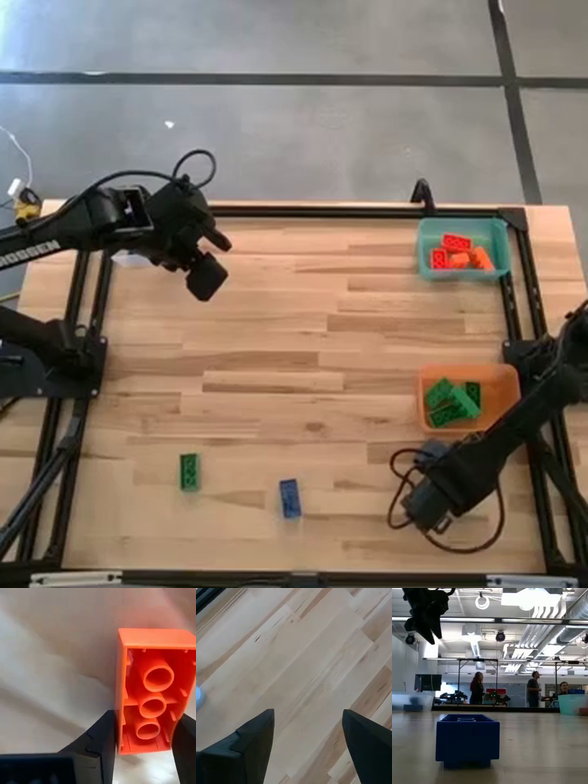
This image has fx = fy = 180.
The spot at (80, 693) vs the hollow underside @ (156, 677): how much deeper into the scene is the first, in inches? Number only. 1.1
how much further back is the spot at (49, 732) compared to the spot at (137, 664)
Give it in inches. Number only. 1.9
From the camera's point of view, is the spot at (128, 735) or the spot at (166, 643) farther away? spot at (128, 735)
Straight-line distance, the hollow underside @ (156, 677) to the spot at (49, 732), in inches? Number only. 3.2
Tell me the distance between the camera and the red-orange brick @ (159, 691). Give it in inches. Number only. 3.0
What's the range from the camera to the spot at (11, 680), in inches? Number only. 3.8
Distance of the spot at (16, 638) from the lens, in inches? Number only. 3.3
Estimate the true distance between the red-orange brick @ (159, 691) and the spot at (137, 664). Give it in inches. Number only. 0.7
